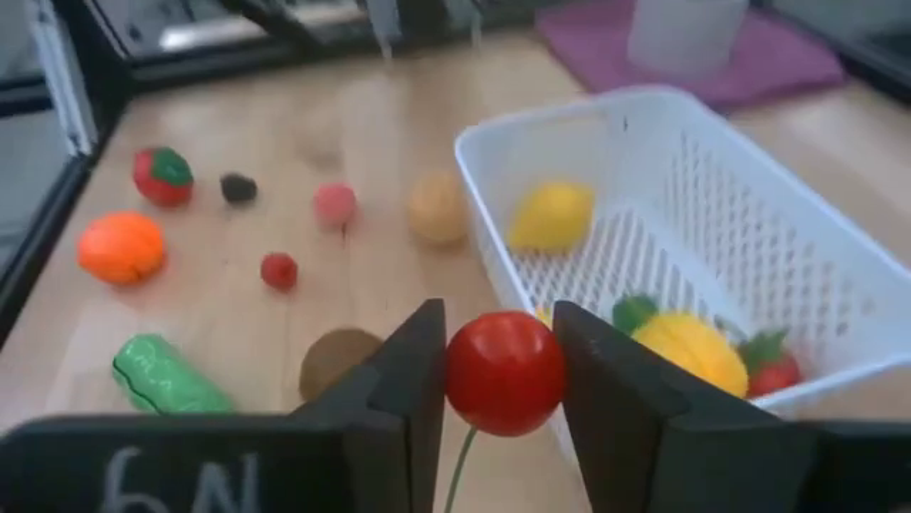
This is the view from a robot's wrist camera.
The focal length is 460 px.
Query: If the image were mistakenly rotated 180 degrees, which side of centre would the yellow lemon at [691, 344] land on, left or right?
a) left
b) right
Result: a
Query: Moving sideways at a steady speed, the yellow lemon would exit the picture slowest by heading which way, left or right?
a) left
b) right
Result: a
